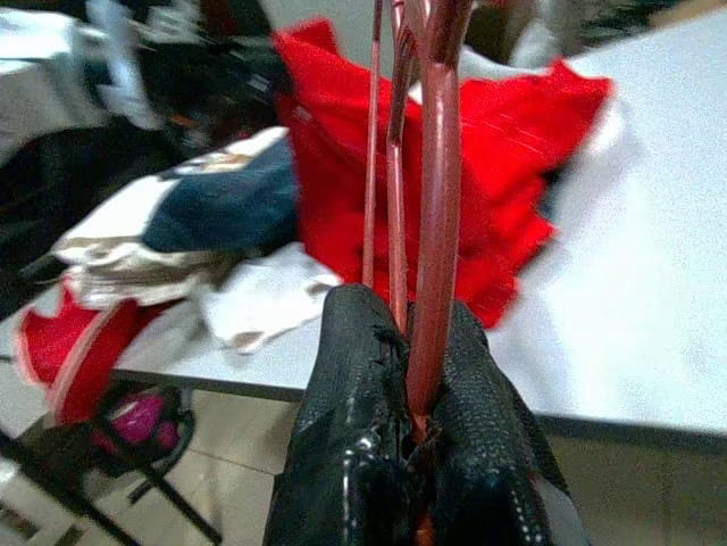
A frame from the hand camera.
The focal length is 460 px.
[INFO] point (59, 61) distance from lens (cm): 25.9
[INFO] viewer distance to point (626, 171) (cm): 36.6
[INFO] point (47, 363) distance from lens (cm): 46.8
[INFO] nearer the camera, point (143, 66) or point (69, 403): point (143, 66)
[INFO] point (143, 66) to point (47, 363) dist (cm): 35.4
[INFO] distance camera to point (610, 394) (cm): 21.1
